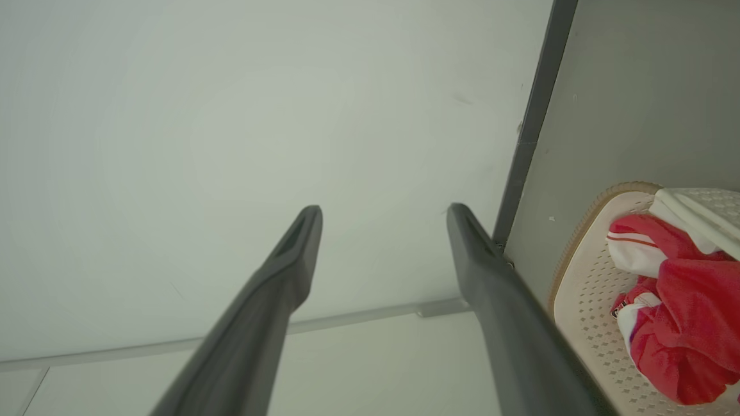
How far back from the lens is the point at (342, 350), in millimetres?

Approximately 818 mm.

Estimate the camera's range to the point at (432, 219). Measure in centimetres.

Approximately 80.4 cm.

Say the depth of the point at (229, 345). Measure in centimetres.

Approximately 6.3 cm.

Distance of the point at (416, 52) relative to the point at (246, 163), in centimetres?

Approximately 36.6 cm.

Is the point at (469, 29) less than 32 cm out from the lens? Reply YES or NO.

NO.

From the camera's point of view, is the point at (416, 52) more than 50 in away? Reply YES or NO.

NO.

